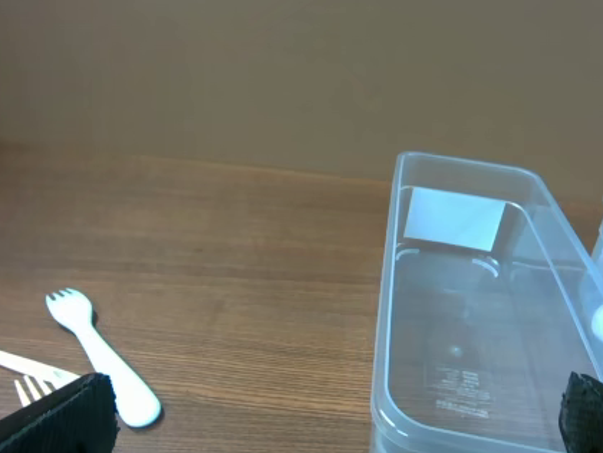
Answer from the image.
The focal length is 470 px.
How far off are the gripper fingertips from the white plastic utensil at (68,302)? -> 32.9 centimeters.
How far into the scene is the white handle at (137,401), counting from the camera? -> 28.2 centimeters.
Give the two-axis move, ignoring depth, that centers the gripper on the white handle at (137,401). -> 12.4 centimeters left; 14.5 centimeters down.
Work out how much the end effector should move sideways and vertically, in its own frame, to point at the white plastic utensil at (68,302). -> 20.7 centimeters left; 13.1 centimeters down.
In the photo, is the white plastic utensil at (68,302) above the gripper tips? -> Yes.
